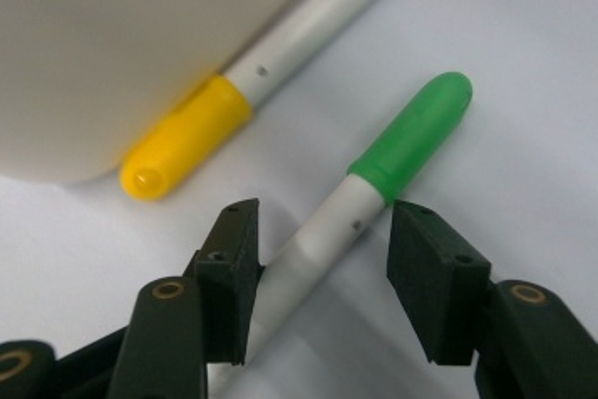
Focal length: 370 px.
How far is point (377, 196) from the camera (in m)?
0.109
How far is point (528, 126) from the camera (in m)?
0.122
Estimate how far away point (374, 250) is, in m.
0.117
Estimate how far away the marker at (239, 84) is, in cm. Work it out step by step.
Physical size ≈ 1.4 cm
Endpoints: (226, 71), (257, 104)
Size in the image = √((257 - 226)² + (104 - 71)²) = 45 px
Distance = focal length × physical size / size in the image = 370 × 1.4 / 45 = 11.5 cm
